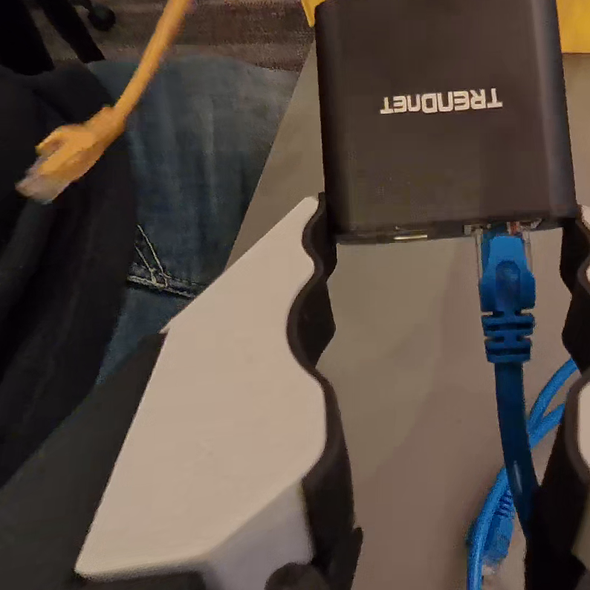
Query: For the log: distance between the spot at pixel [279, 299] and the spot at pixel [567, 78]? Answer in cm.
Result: 36.2 cm
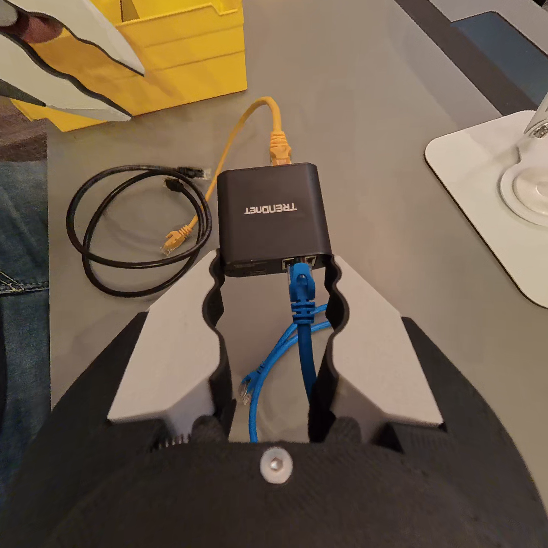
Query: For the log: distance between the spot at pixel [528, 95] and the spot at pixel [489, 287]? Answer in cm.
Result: 28.7 cm
